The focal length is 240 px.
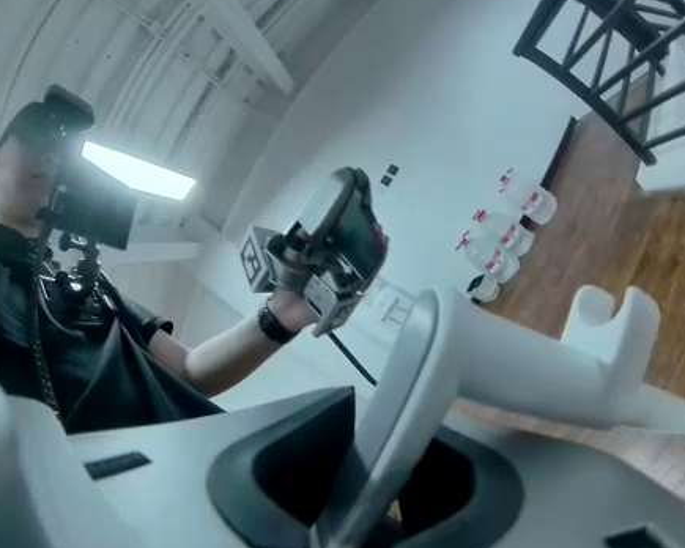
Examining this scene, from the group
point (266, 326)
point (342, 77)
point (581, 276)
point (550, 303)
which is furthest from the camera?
point (342, 77)

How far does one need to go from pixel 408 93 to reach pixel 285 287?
2.472m

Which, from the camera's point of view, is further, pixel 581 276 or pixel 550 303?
pixel 550 303

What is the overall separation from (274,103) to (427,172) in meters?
1.740

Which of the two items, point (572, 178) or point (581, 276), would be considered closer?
point (581, 276)

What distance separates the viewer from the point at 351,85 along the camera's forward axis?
1.982m

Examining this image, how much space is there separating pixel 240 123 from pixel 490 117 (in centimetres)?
253.1

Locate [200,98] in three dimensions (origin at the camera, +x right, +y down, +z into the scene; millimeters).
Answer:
(-1264, -1501, 1644)

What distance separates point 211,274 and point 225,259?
0.254 meters

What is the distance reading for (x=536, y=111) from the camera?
5.253ft

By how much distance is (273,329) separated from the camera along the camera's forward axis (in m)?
0.296

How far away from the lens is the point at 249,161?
2309mm

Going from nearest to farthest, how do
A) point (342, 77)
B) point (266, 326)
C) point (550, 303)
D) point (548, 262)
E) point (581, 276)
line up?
point (266, 326), point (581, 276), point (550, 303), point (548, 262), point (342, 77)

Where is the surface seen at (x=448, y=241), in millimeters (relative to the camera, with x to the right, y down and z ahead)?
(958, -298, 2016)

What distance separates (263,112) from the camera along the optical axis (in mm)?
2196

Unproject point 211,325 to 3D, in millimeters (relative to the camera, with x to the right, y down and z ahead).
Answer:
(-1464, 565, 2488)

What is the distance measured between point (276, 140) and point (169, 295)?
2.160 m

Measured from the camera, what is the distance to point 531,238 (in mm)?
1605

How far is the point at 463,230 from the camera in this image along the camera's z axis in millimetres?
1970

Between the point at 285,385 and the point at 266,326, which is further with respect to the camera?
the point at 285,385

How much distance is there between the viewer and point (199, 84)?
1535 mm

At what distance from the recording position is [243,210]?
240.5 cm

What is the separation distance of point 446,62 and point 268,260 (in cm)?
276.5
